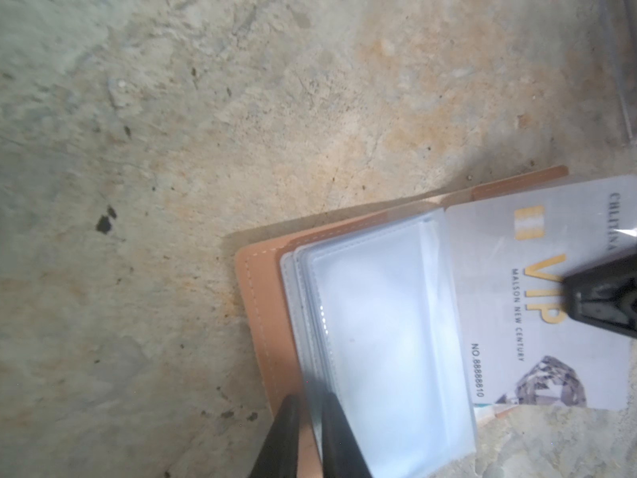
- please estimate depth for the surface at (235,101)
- 8.5 cm
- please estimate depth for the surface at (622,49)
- 14.9 cm
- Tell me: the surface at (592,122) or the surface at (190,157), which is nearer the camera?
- the surface at (190,157)
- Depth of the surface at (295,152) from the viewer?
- 9.2 cm
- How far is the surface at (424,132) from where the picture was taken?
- 11.0 cm
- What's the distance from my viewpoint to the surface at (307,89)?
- 9.3 cm
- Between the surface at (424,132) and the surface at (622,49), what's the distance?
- 13.4 cm
